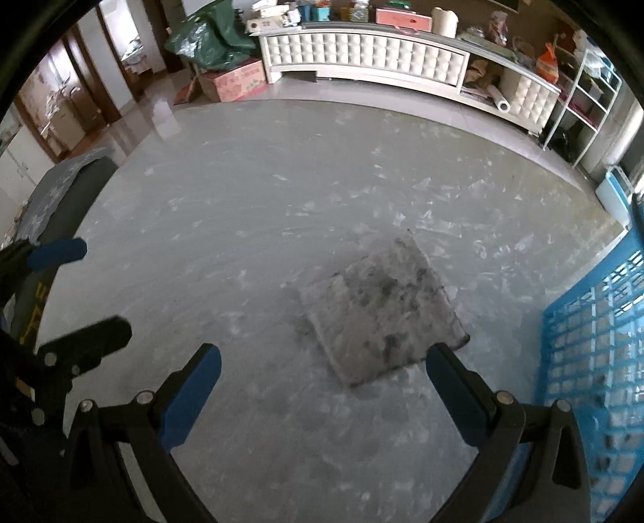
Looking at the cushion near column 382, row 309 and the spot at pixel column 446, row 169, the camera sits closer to the cushion near column 382, row 309.
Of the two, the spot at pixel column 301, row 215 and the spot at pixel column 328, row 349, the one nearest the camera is the spot at pixel column 328, row 349.
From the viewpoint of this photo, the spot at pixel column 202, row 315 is 15.6 centimetres away.
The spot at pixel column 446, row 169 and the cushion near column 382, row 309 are 16.0 centimetres apart.
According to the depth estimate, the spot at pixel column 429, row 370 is 9.8 centimetres from the camera.
